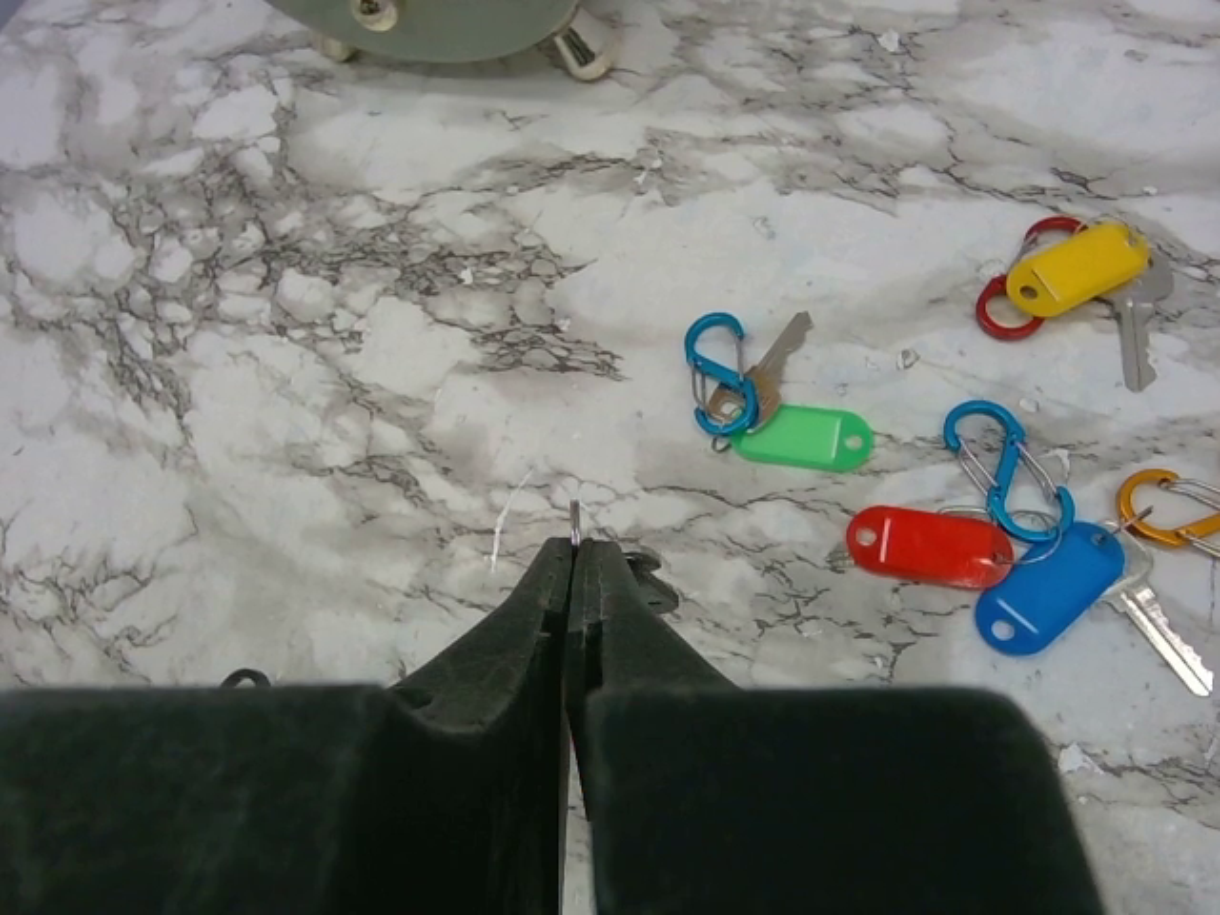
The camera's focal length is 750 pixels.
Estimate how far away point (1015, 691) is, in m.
0.216
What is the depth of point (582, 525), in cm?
27.1
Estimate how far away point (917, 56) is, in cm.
30.7
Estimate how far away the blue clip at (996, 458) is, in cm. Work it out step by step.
Actual size ≈ 5.1 cm
Opposite edges: (958, 405), (1054, 538)
Size in pixels = sqrt((1054 - 958)^2 + (538 - 405)^2) = 164 px
Depth = focal length * actual size / size in pixels = 750 * 5.1 / 164 = 23.3 cm
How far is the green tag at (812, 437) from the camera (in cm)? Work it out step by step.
Actual size ≈ 4.0 cm
Opposite edges: (753, 431), (872, 444)
Size in pixels = sqrt((872 - 753)^2 + (444 - 431)^2) = 120 px
Depth = focal length * actual size / size in pixels = 750 * 4.0 / 120 = 25.0 cm
